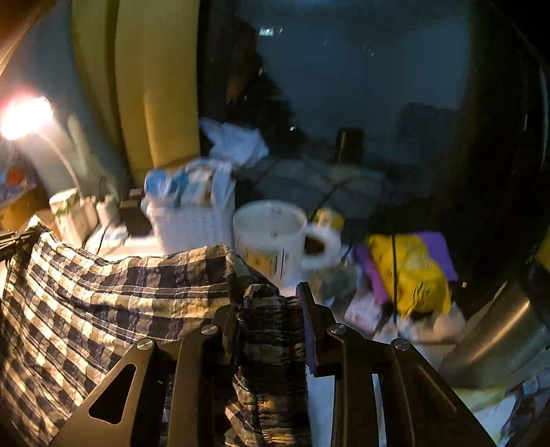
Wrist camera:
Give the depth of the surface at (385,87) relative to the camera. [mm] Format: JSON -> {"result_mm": 279}
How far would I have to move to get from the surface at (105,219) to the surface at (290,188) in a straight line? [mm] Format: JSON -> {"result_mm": 341}
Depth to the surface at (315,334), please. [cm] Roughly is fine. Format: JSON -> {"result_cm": 7}
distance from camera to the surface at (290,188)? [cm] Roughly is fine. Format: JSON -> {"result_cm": 33}
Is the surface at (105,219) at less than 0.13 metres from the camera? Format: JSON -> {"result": false}
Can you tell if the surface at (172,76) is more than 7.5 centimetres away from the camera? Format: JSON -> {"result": true}
